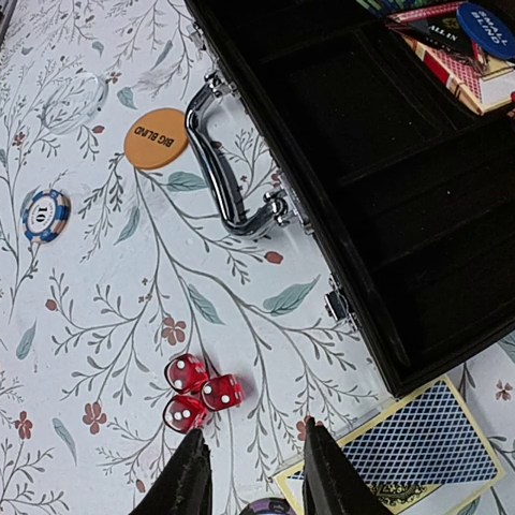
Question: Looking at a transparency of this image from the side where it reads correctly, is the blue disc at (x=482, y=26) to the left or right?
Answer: Right.

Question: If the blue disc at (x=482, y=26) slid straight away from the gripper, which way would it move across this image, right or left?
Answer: Right.

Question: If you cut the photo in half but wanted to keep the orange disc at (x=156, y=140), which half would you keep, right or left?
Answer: Left.

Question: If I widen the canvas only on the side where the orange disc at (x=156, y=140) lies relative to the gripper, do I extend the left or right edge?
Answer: Left.

